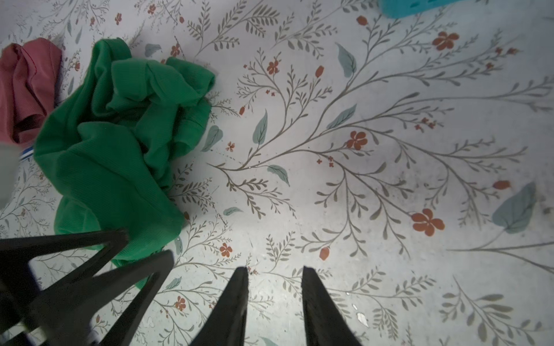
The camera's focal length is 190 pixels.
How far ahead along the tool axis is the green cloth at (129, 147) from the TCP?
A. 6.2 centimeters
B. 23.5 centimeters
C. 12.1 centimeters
C.

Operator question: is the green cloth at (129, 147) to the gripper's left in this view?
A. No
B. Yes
B.

